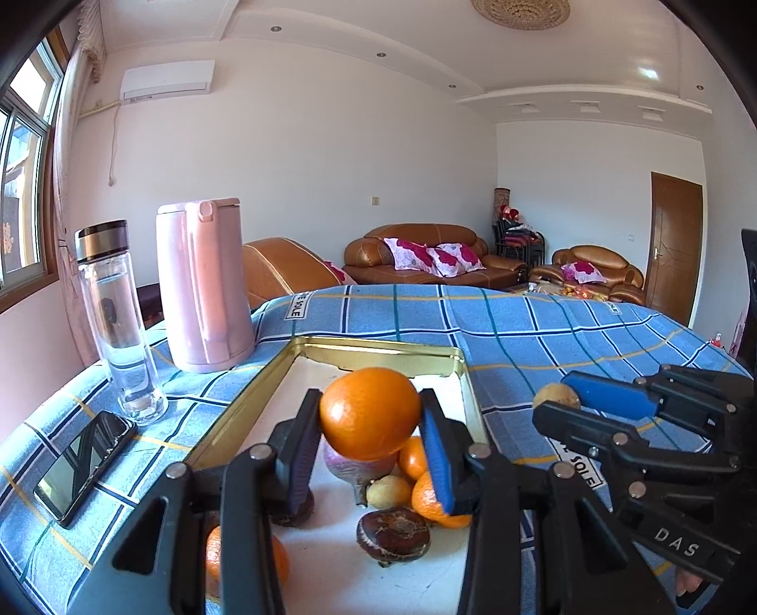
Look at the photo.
Reading the scene right to left like a line of text, which comes first, the pink kettle or the large orange at 372,406? -> The large orange.
Moving straight from the camera at a steady speed, which of the pink kettle or the large orange at 372,406 would be reached sooner? -> The large orange.
Which side edge of the image does the pink kettle fail to be nearer to than the large orange at 372,406, left or right? -> Right.
If the arm drove the camera straight at either of the large orange at 372,406 or the pink kettle at the same speed, which would leave more time to stop before impact? -> The pink kettle.
